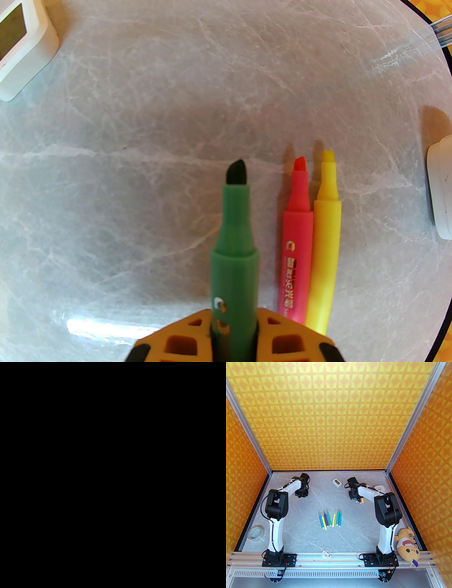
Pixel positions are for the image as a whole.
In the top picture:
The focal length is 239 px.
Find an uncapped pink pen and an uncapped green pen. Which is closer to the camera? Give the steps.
Uncapped pink pen: at (296, 240), depth ≈ 10.6 cm
Uncapped green pen: at (234, 230), depth ≈ 6.4 cm
Comparison: 6.4 < 10.6
Closer to the camera: uncapped green pen
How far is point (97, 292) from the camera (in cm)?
10.0
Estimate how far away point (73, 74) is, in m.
0.092
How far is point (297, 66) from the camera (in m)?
0.116
